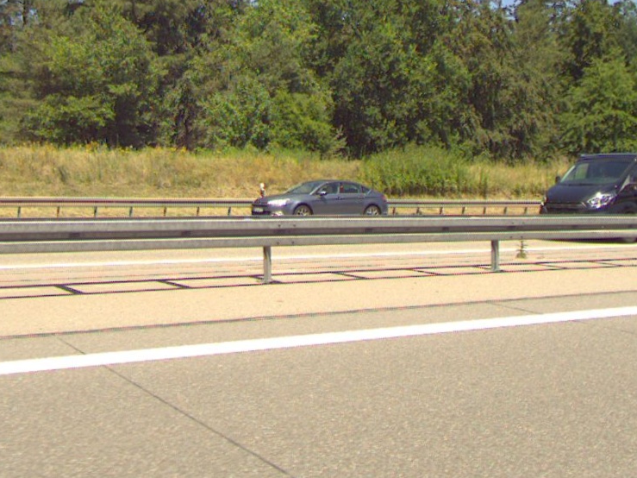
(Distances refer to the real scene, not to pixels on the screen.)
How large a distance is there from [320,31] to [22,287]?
51214 mm

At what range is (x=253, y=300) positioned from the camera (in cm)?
842

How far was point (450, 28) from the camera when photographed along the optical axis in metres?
59.5

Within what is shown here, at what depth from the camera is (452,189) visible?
41.8 meters

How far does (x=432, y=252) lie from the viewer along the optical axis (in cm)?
1411

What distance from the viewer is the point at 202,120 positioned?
55.8m

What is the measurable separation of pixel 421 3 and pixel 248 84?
60.3 feet

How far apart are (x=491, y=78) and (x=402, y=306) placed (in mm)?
55194

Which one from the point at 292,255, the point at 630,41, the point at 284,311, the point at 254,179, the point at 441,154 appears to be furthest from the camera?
the point at 630,41

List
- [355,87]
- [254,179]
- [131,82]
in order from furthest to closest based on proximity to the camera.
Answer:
[355,87]
[131,82]
[254,179]

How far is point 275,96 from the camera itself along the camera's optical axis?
4746 cm

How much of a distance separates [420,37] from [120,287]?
52857 millimetres

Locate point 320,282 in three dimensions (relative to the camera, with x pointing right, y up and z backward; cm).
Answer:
(-1, -47, -998)

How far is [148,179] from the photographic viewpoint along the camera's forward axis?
32288 mm

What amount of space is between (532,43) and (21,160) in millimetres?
55089

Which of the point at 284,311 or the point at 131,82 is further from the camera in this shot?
the point at 131,82

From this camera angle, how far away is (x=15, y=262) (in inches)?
426

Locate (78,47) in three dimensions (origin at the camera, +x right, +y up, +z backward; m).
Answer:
(-11.74, 9.00, -39.99)

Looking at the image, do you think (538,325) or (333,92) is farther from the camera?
(333,92)

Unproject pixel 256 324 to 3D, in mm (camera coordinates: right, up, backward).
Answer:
(-544, -701, -7331)

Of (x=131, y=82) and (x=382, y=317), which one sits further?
(x=131, y=82)

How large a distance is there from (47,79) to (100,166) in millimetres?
14895

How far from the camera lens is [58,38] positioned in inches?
1605
